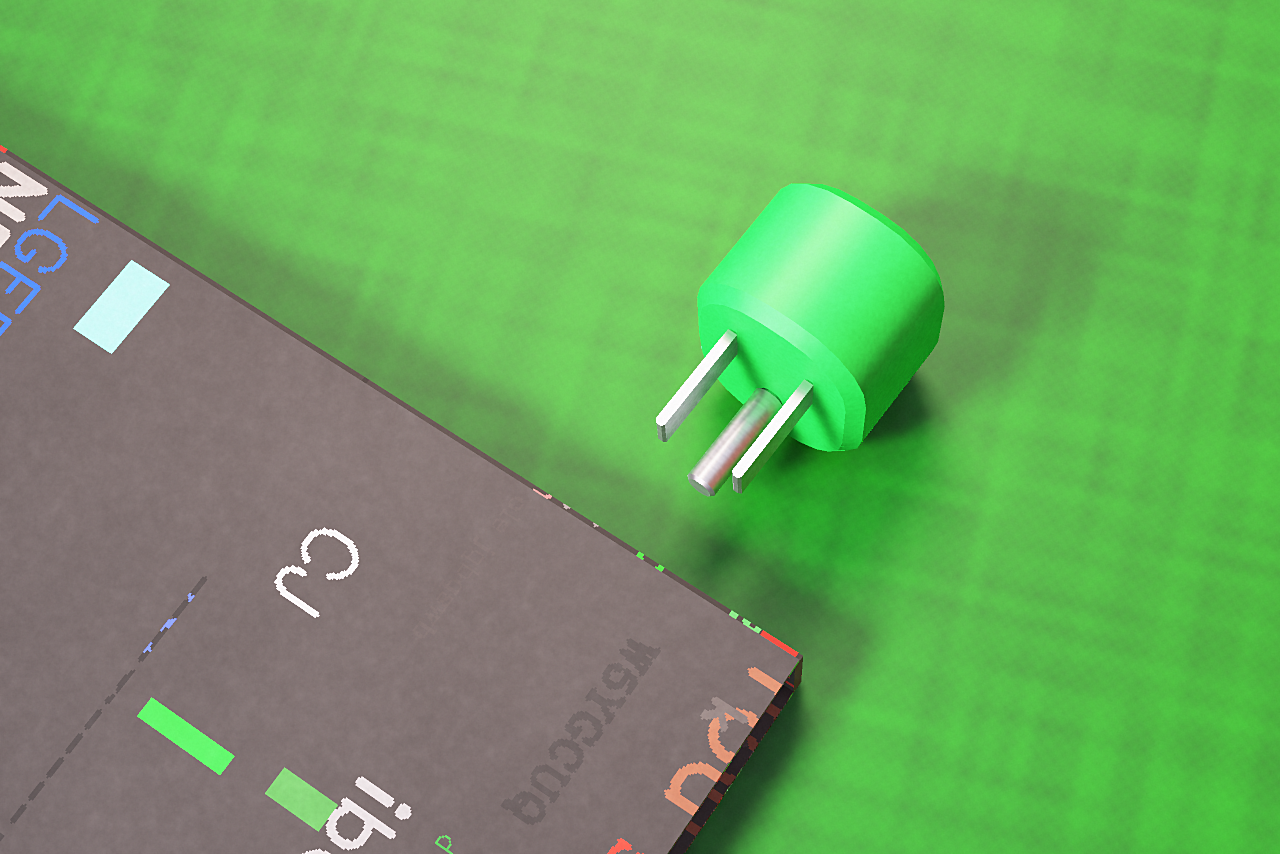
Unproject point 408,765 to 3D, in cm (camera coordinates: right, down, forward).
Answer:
(-3.1, 4.5, 28.3)

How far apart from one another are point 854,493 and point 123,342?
10.8 cm

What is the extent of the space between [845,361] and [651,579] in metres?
0.04

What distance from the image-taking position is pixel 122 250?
1.032 ft

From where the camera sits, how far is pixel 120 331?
12.19 inches

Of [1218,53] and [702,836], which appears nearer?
[702,836]

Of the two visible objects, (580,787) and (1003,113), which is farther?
(1003,113)

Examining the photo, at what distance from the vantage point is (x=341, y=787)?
0.925ft

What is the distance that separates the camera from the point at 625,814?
27.9cm

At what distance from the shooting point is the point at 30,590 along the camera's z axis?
0.29 m

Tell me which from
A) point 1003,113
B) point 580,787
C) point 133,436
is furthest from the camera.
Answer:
point 1003,113

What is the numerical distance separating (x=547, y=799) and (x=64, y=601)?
0.07 metres

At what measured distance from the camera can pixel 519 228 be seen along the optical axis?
1.077 ft

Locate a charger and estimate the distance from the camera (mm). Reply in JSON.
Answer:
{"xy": [808, 331], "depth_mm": 280}

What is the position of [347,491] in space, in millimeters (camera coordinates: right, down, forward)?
(-41, 9, 298)

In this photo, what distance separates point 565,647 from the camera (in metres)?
0.29

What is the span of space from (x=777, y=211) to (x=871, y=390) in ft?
0.09

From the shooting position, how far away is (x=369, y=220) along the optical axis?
1.083 feet
